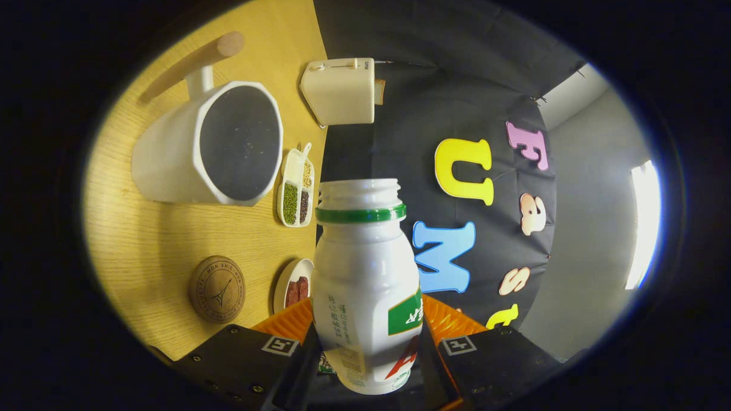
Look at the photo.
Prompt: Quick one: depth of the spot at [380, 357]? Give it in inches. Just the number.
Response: 2.7

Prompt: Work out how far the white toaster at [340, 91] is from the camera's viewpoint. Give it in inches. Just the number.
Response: 13.6

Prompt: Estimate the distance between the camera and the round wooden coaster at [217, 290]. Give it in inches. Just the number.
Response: 5.0

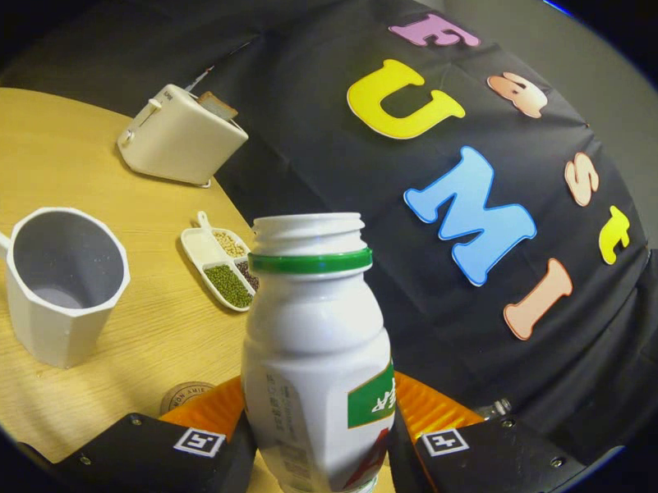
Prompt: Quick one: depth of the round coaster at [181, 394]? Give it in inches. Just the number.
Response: 5.8

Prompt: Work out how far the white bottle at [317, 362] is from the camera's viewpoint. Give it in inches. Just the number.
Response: 2.7

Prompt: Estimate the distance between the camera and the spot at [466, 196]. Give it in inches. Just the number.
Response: 24.0

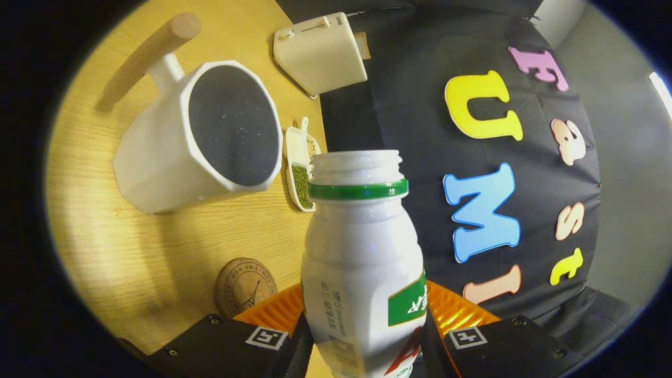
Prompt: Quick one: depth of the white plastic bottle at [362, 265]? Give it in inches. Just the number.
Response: 2.8

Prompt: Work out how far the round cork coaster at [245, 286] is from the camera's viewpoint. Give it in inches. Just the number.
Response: 6.4

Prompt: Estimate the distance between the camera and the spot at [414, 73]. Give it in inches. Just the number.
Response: 25.1

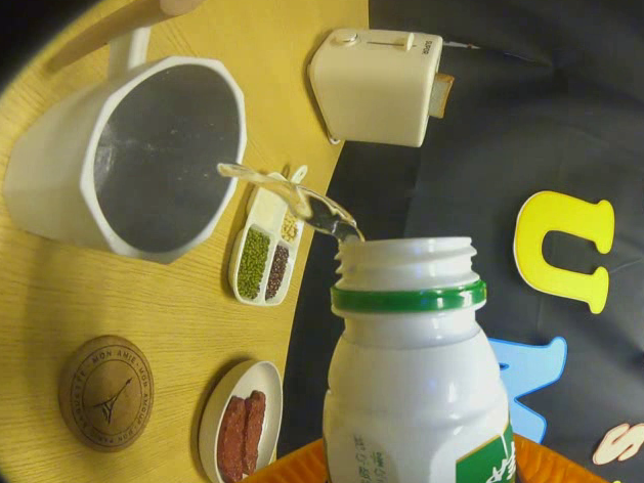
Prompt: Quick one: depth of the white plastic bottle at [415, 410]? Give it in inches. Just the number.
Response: 2.5

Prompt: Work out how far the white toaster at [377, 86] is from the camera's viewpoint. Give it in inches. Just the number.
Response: 14.9

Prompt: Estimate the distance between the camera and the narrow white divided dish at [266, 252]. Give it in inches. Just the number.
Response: 14.6

